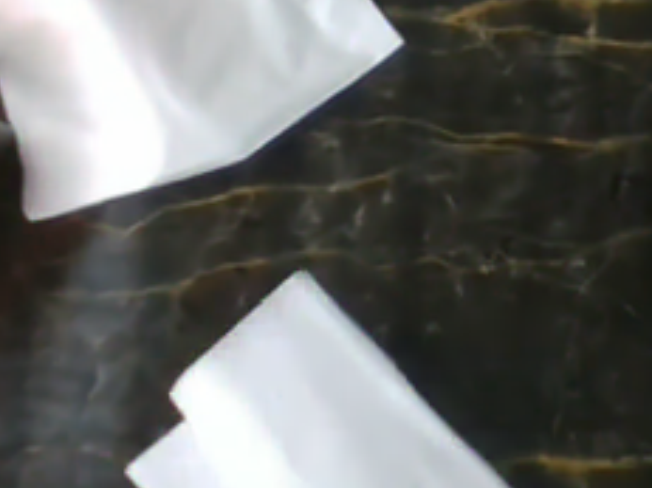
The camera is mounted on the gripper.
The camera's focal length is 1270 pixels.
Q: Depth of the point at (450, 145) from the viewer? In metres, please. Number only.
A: 0.401
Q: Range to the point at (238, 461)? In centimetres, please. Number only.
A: 40.3
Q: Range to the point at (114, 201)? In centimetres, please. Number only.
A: 40.8
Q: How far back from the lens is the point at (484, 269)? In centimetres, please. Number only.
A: 39.9
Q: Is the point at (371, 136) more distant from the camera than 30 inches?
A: No.
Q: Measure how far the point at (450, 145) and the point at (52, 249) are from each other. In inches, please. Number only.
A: 5.0
